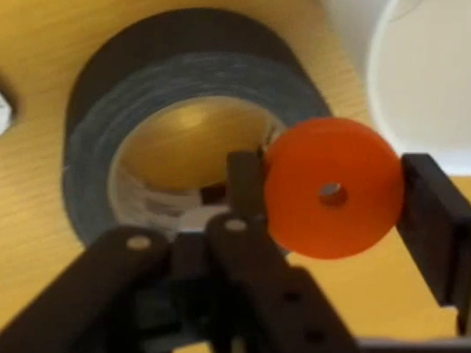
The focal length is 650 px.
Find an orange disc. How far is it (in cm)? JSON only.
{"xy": [333, 227], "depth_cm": 16.4}
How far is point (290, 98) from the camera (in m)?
0.261
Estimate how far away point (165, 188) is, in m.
0.332
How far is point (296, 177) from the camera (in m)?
0.163
